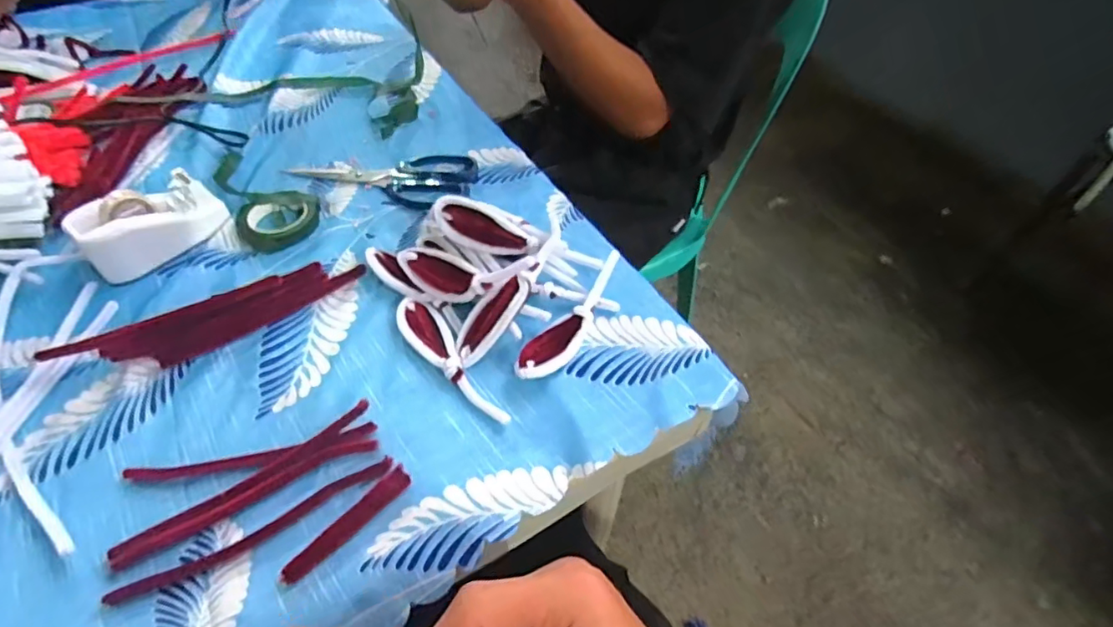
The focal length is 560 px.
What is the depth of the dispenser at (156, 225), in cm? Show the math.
Edges: (83, 257), (205, 187)
Physical size across the line of sight: about 11.1 cm
Apparent size = sqrt((205 - 83)^2 + (257 - 187)^2) = 141 px
Distance from the camera = focal length * physical size / apparent size = 560 * 11.1 / 141 = 44.1 cm
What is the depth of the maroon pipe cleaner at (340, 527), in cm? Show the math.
Edges: (282, 582), (406, 473)
Physical size across the line of sight: about 9.2 cm
Apparent size = sqrt((406 - 282)^2 + (582 - 473)^2) = 165 px
Distance from the camera = focal length * physical size / apparent size = 560 * 9.2 / 165 = 31.2 cm
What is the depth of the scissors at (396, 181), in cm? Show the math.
Edges: (291, 174), (470, 157)
Physical size across the line of sight: about 16.3 cm
Apparent size = sqrt((470 - 291)^2 + (174 - 157)^2) = 180 px
Distance from the camera = focal length * physical size / apparent size = 560 * 16.3 / 180 = 50.7 cm
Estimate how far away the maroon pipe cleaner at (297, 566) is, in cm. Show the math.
Edges: (119, 605), (402, 467)
Physical size across the line of sight: about 17.3 cm
Apparent size = sqrt((402 - 119)^2 + (605 - 467)^2) = 315 px
Distance from the camera = focal length * physical size / apparent size = 560 * 17.3 / 315 = 30.8 cm
